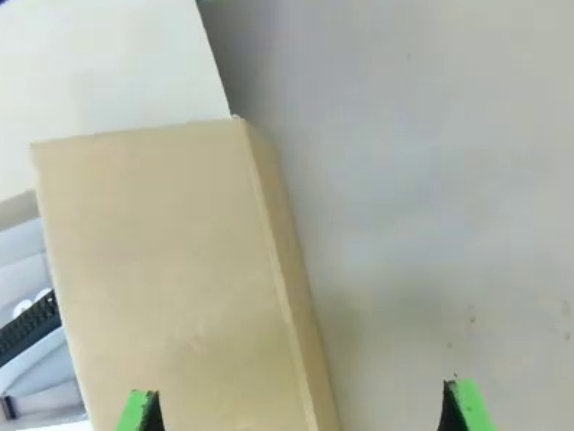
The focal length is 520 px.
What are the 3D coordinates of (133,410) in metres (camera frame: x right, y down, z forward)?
(-0.040, 0.050, 0.125)

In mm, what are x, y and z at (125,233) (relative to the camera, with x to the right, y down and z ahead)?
(-82, 9, 259)

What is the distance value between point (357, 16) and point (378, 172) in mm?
127

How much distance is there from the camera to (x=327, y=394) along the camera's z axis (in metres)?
0.350

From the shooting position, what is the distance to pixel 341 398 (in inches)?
14.67

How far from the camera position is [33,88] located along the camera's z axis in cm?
28.9

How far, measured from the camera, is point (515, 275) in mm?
375

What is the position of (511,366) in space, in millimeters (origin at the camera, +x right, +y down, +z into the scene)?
(175, 115, 370)

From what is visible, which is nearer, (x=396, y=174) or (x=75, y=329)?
(x=75, y=329)

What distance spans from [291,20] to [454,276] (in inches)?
9.22

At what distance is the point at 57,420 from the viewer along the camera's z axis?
0.366m

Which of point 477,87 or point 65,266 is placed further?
point 477,87

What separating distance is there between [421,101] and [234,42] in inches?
5.96

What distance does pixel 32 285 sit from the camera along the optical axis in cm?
38.5

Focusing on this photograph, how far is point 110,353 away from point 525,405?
12.35 inches

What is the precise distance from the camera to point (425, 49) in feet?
1.283

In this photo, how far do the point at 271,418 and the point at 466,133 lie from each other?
253 millimetres

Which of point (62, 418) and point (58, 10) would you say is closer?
point (58, 10)

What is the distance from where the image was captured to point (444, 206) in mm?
381

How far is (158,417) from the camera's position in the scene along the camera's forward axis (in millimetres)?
136

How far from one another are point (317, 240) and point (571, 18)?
0.298 meters
